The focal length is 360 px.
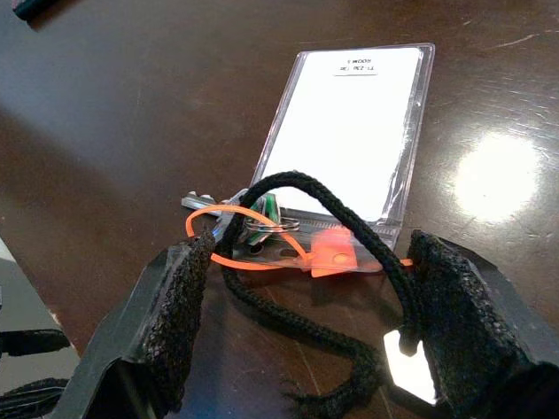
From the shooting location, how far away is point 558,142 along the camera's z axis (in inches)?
4.85

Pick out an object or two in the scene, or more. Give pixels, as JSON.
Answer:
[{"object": "black cord", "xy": [345, 213]}, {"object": "clear sleeve", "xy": [345, 130]}]

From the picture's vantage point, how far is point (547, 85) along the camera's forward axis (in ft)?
0.447

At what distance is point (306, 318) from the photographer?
11.7cm

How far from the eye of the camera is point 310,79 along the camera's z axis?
177mm

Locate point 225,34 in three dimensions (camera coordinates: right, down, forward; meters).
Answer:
(-0.036, -0.116, 0.235)

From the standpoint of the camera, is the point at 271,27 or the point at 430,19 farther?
the point at 271,27

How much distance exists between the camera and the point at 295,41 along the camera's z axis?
20.2 centimetres

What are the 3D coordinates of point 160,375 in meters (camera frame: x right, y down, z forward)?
(-0.023, 0.032, 0.070)

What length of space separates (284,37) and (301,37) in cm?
1.2

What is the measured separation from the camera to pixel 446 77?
0.507ft

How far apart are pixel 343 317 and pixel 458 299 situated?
0.042m

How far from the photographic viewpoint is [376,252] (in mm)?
102

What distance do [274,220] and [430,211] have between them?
55mm

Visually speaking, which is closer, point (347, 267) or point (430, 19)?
point (347, 267)

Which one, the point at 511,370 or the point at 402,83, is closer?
the point at 511,370

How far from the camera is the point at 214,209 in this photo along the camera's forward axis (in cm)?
13.9

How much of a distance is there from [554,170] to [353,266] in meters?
0.074
